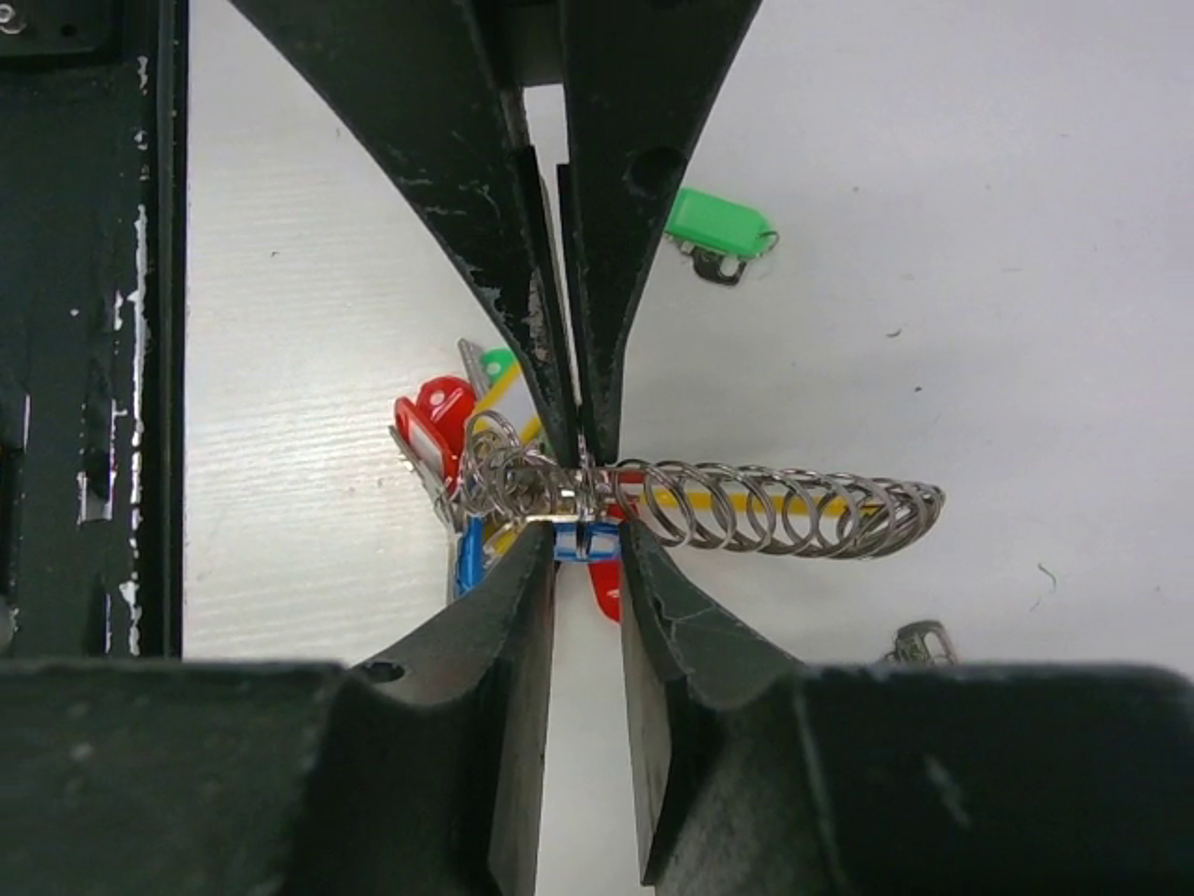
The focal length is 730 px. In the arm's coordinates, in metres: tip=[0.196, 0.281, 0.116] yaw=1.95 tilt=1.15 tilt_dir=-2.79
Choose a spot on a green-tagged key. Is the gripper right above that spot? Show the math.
Green-tagged key: at (722, 228)
Spot straight below the gripper: (581, 547)
Error right in the image ≈ 0.059 m
Error up in the image ≈ 0.134 m
Image right, in the arm's axes = (cos(yaw), sin(yaw)) = (cos(1.95), sin(1.95)) = (-0.370, 0.929)
Image up, in the arm's axes = (-sin(yaw), cos(yaw)) = (-0.929, -0.370)
Move = error right · image right + error up · image up = 0.059 · (-0.370, 0.929) + 0.134 · (-0.929, -0.370) = (-0.146, 0.005) m
Target = tip + move = (0.196, 0.281) + (-0.146, 0.005) = (0.050, 0.286) m
Length of the move = √((-0.146)² + 0.005²) = 0.146 m
Lined up (within 0.02 m)? 0.146 ≥ 0.02, so no
